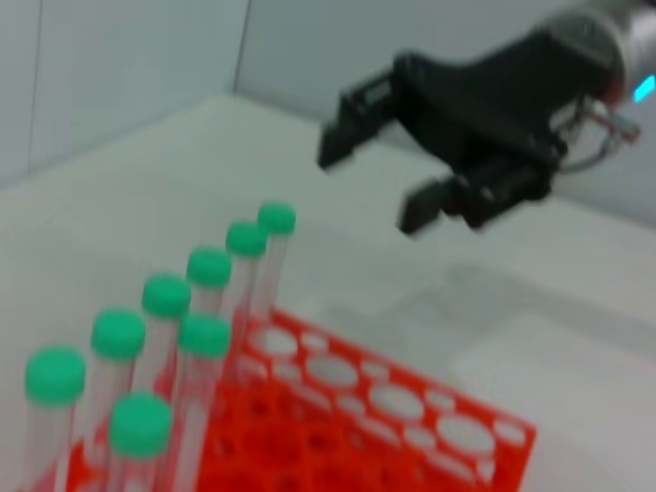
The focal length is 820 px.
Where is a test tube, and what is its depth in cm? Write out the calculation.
Location: (140, 426)
Edges: (111, 444), (167, 447)
Apparent span = sqrt((167 - 111)^2 + (447 - 444)^2) = 56 px
Real span: about 1.9 cm
Distance from the camera = focal length * real span / apparent span = 820 * 1.9 / 56 = 27.8 cm
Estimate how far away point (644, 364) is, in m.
0.607
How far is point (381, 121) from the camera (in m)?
0.458
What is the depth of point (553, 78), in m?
0.447
